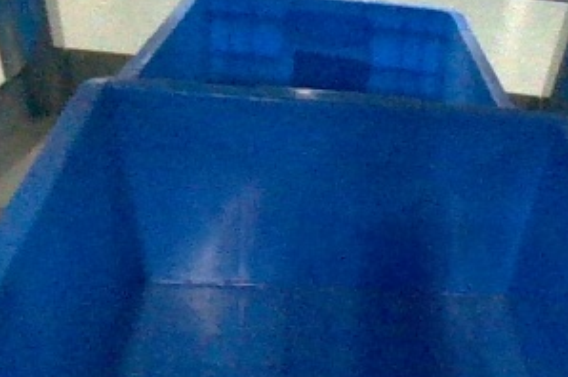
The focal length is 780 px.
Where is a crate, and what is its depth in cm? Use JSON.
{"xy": [239, 37], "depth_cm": 90.5}
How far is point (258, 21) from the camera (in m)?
0.903
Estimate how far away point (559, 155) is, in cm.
58.3
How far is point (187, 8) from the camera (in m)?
0.819
